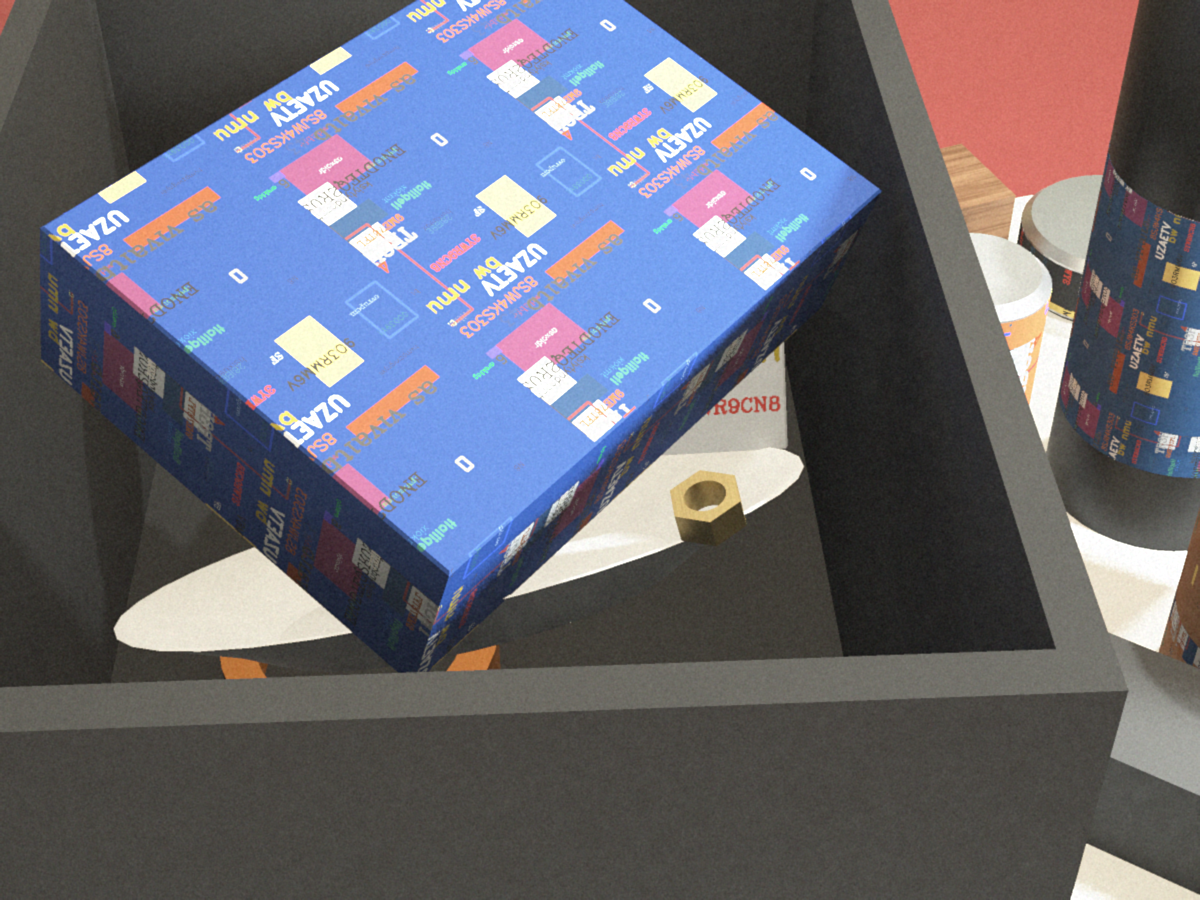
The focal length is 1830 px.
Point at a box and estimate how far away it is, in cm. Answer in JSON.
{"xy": [445, 296], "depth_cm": 48.9}
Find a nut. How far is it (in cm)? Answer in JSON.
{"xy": [705, 495], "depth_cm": 53.0}
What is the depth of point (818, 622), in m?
0.70
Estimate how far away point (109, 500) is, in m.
0.69
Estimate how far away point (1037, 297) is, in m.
0.65
